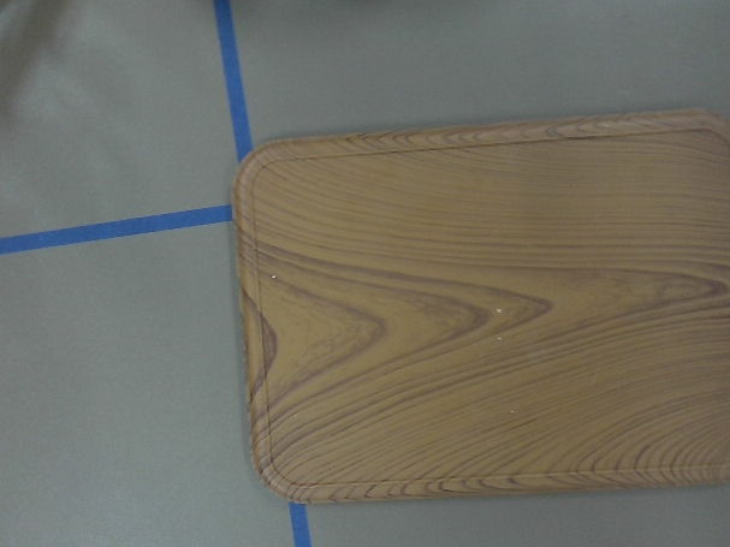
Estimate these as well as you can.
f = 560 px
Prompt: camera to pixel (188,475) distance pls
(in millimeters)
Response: Its depth is about 340 mm.

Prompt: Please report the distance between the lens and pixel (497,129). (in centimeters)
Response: That's 32.8 cm.

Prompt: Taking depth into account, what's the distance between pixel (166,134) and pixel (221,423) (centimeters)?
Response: Around 18.0 cm.

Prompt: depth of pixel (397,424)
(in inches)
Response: It's about 13.0 in away.

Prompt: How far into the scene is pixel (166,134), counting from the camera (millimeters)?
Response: The depth is 342 mm.

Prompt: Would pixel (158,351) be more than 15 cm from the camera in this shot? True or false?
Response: true

